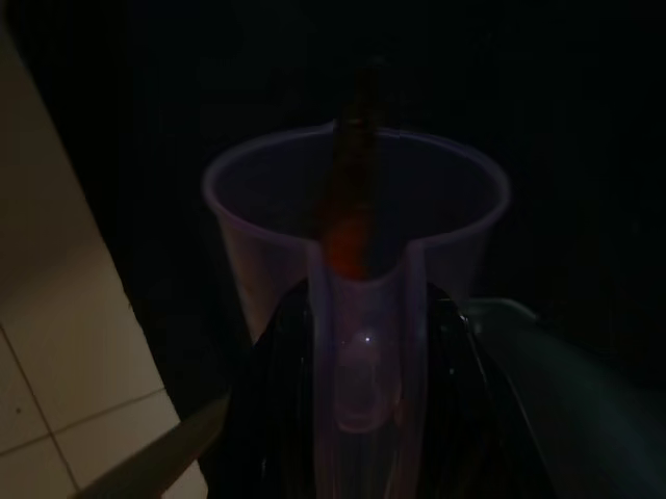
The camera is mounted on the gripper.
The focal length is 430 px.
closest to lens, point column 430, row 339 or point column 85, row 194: Point column 430, row 339
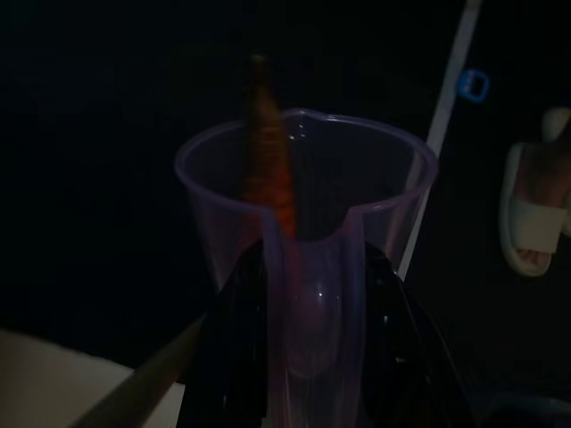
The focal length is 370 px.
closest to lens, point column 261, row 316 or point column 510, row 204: Point column 261, row 316
